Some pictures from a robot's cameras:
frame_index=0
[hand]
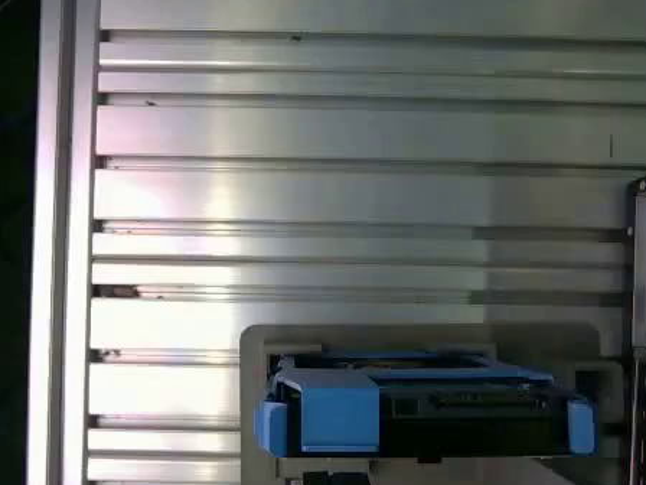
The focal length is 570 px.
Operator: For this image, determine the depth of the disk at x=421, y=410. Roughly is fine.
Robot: approximately 19 cm
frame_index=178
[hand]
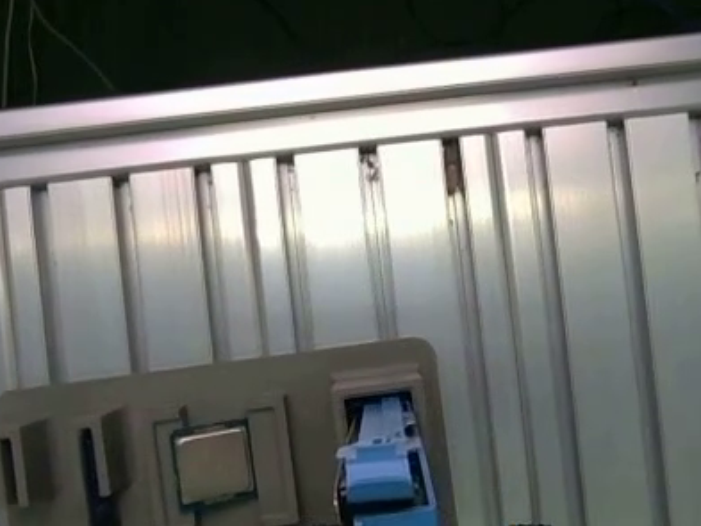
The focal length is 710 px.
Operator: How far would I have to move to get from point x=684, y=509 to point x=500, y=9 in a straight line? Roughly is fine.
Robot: approximately 100 cm
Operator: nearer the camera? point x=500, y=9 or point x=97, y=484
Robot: point x=97, y=484
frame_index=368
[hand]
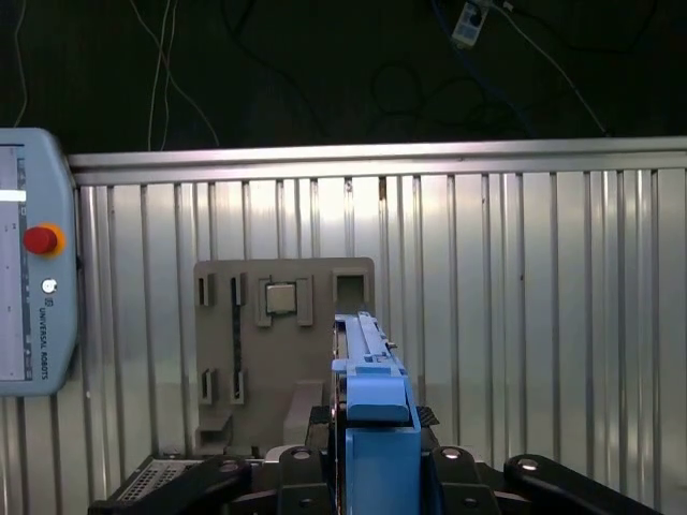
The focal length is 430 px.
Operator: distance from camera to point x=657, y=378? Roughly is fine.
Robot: approximately 50 cm
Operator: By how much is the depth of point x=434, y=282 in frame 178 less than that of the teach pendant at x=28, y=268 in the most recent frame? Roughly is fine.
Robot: 13 cm
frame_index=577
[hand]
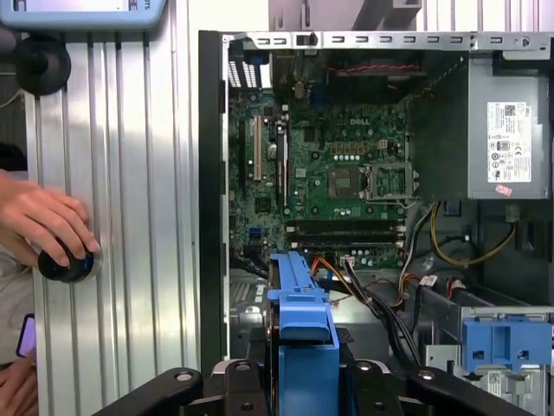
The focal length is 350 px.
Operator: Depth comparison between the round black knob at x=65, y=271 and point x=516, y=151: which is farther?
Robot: the round black knob at x=65, y=271
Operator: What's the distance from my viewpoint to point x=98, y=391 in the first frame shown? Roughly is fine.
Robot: approximately 34 cm
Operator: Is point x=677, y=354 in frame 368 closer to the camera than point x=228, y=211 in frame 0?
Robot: no
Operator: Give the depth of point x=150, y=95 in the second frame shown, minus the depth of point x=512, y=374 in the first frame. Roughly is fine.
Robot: 12 cm
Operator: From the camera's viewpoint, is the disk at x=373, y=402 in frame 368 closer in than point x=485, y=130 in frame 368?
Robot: yes
